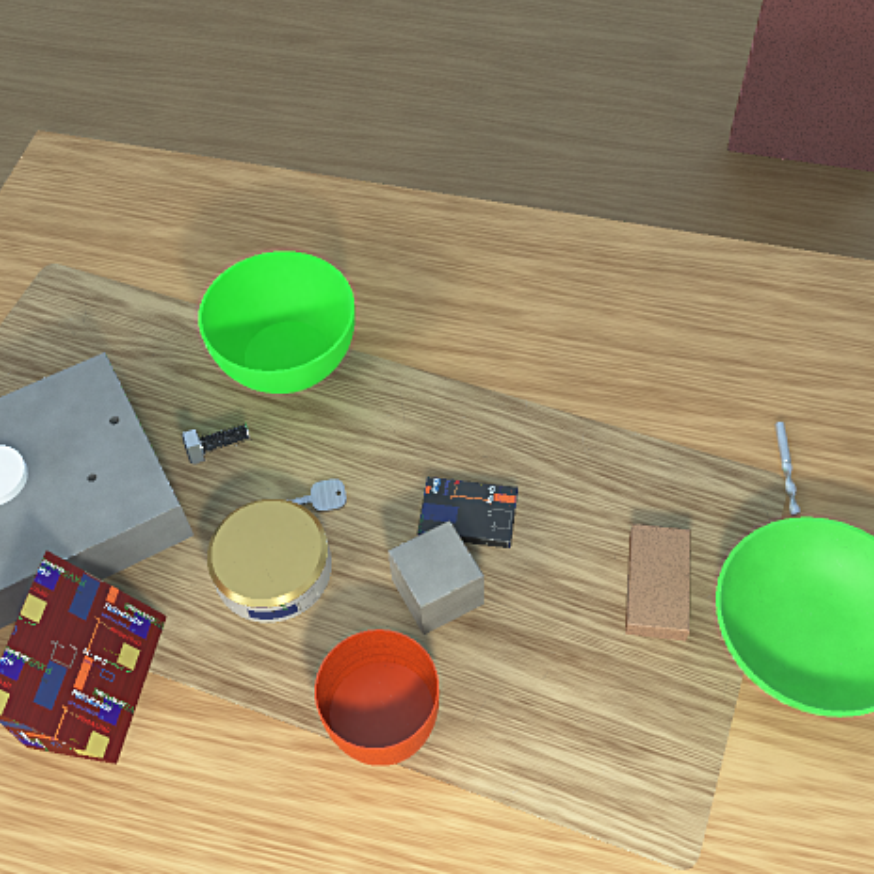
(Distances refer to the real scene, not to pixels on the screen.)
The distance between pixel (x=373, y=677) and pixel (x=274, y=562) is 10.5 cm.
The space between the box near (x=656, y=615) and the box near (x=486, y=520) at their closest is 8.5 cm.
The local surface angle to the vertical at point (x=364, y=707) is 90 degrees.
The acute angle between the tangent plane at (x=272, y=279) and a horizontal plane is 73 degrees.
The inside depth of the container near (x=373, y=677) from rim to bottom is 4.6 cm.
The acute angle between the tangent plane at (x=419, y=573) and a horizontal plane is 0 degrees.
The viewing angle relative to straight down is 32 degrees.
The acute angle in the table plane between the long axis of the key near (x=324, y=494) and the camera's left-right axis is 11 degrees.
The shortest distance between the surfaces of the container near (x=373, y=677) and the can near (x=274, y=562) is 5.3 cm.
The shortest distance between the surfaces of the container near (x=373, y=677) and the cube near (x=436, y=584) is 2.2 cm.
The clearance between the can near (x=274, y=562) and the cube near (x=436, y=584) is 4.4 cm.
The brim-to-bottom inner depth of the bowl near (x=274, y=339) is 5.7 cm.
